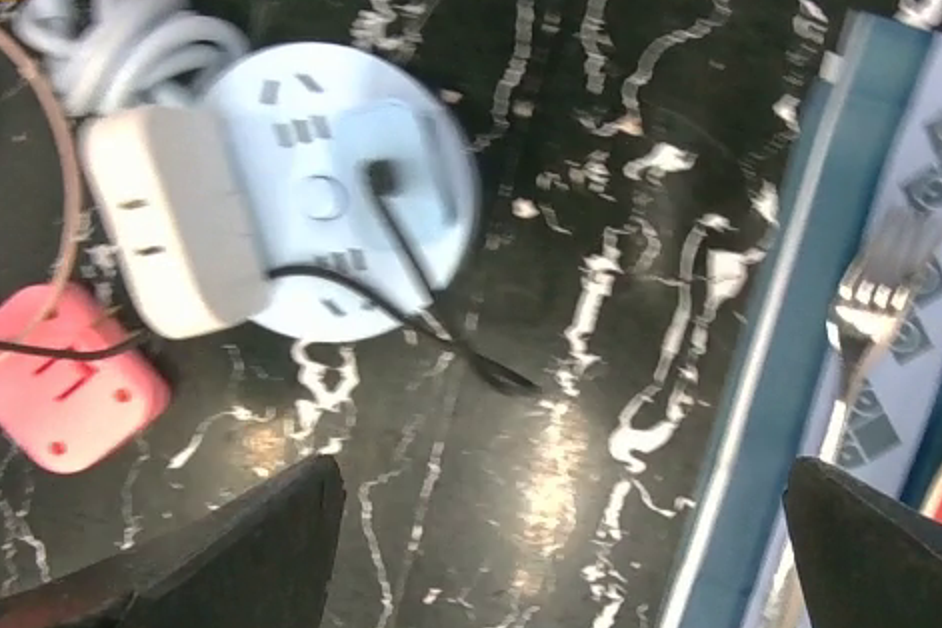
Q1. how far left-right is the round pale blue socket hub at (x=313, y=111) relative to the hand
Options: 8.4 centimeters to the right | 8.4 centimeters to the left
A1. 8.4 centimeters to the left

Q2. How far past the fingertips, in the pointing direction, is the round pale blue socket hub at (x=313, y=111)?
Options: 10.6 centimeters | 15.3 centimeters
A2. 15.3 centimeters

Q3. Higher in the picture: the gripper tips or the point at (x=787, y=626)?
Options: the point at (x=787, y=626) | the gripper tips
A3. the gripper tips

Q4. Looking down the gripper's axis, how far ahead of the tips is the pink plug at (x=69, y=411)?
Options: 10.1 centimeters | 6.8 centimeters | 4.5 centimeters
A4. 10.1 centimeters

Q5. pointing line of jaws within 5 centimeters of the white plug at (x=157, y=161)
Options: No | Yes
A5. No

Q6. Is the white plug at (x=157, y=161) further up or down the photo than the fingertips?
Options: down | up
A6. up

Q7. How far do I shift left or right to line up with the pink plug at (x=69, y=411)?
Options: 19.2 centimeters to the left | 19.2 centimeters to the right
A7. 19.2 centimeters to the left

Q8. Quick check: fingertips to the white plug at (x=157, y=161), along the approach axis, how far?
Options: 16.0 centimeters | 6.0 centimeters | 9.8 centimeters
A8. 9.8 centimeters

